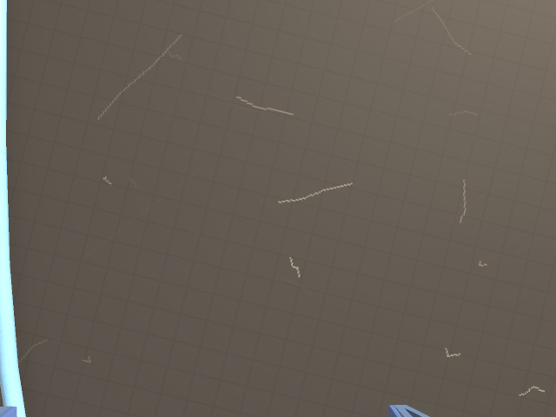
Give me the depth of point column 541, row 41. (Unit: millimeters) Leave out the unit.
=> 195
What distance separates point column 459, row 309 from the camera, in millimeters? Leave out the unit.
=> 193
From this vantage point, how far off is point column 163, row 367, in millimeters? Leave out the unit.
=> 187
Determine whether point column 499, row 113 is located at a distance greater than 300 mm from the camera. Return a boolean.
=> False
